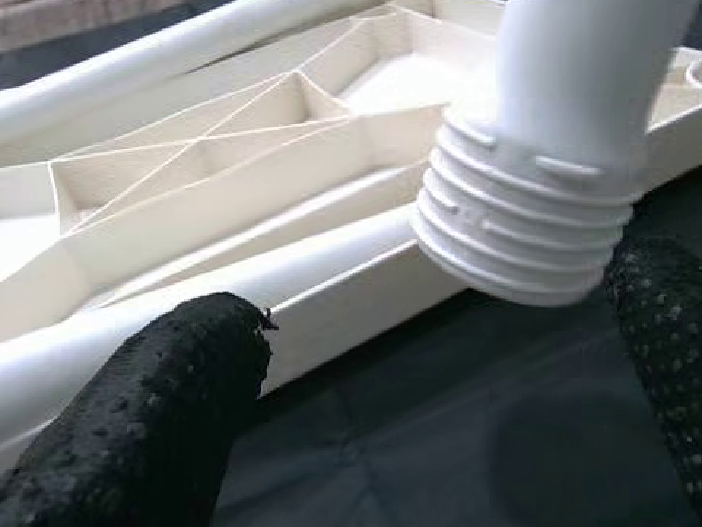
- Need depth of the spot at (153, 149) from the camera. Reply in plain English.
- It's about 12.1 inches away.
- Let me know whether the spot at (199, 243) is farther from the camera than 7 inches. Answer yes or no.
- yes
- The spot at (244, 282) or the spot at (19, 29): which one is farther away from the camera? Reply in plain English.
- The spot at (19, 29) is the farther one.
- What's the range from the camera to the spot at (9, 170)? Reply in plain English.
- Approximately 12.7 inches.
- Tell me the distance between the spot at (19, 29) and the spot at (153, 149). Reply in plain English.
- That's roughly 32.3 inches.
- Depth reading at the spot at (514, 479)? Reply in plain English.
- Around 6.1 inches.
